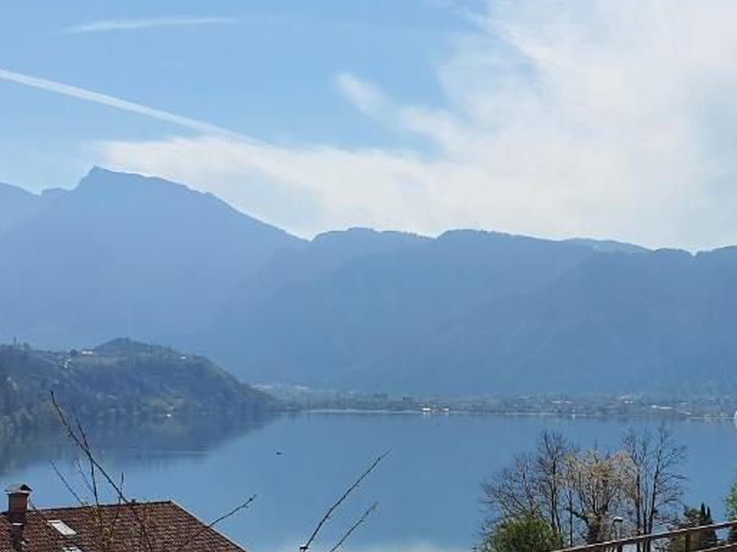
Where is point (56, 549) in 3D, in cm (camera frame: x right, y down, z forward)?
(-927, 820, 3572)

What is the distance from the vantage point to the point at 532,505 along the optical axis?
6037 centimetres

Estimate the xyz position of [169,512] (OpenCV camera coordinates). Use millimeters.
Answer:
(-6368, 7648, 38335)

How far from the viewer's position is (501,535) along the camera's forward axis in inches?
1937

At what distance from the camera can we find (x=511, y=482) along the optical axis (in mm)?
74940

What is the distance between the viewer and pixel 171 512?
38331 millimetres

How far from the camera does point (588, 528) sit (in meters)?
59.1

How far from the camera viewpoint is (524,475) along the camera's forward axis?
2562 inches

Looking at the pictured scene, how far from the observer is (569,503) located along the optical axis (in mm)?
60791

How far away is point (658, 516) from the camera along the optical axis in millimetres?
64734

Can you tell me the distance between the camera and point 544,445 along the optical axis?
230 feet
